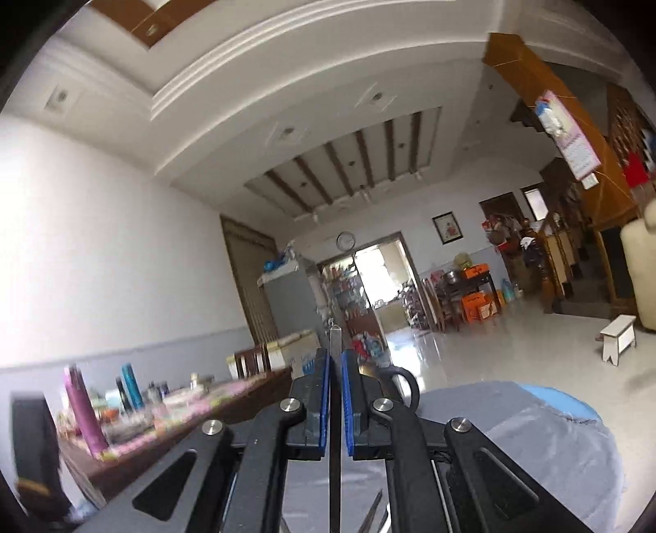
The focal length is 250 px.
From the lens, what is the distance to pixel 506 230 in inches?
162.18

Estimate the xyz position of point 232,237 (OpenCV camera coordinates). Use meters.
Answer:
(-1.289, -0.670, 3.041)

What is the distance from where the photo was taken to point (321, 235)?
5015 mm

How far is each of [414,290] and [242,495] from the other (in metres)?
5.049

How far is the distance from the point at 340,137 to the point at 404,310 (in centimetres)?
355.2

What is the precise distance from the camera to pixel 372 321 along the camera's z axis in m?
4.746

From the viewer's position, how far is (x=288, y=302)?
3.231 m

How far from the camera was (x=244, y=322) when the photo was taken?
265.4cm

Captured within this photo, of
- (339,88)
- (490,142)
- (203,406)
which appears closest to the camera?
(203,406)

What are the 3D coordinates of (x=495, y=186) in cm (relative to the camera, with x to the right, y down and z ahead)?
(344.3, -215.8, 415.9)

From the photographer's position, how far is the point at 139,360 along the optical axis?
1.226m

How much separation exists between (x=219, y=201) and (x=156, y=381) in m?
2.244

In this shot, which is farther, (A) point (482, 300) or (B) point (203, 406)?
(A) point (482, 300)

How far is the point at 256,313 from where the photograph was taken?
296.7 centimetres

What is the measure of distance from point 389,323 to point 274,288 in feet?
8.959

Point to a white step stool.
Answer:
(619, 338)

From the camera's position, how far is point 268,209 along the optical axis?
11.784 feet

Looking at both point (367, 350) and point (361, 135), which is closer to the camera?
point (361, 135)
